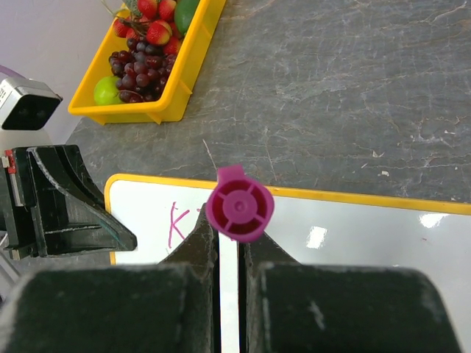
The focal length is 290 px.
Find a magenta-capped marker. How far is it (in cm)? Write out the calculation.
Pixel: (241, 204)
Edge pixels: (213, 190), (270, 218)
Span in the image = √((270 − 213)² + (218 − 190)²) = 64 px
Real span ≈ 1.7 cm
Depth = focal length × real span ÷ span in the image = 290 × 1.7 ÷ 64 = 7.7 cm
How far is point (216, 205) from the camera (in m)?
0.079
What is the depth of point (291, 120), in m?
0.389
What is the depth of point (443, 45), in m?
0.340
